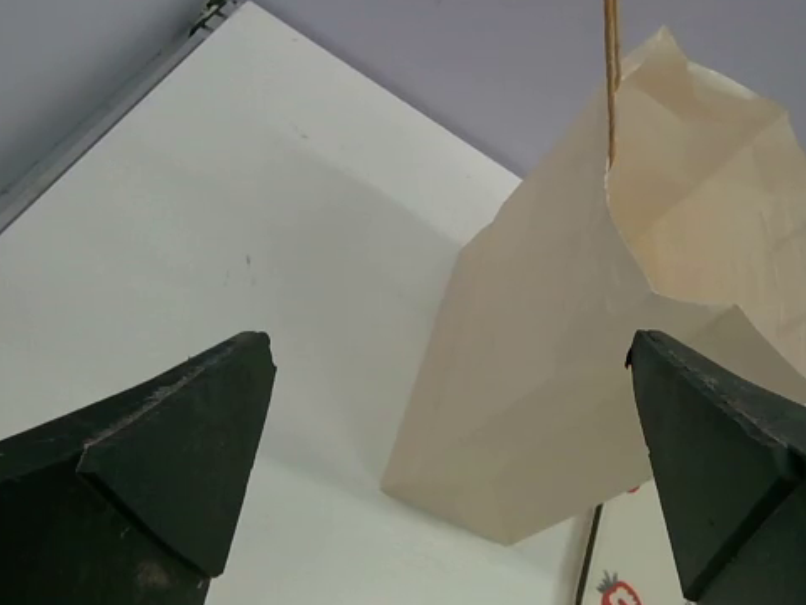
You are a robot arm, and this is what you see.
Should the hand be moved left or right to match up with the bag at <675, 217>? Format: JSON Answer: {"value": "right"}
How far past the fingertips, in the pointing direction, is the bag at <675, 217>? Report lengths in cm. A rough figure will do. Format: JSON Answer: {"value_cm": 30}
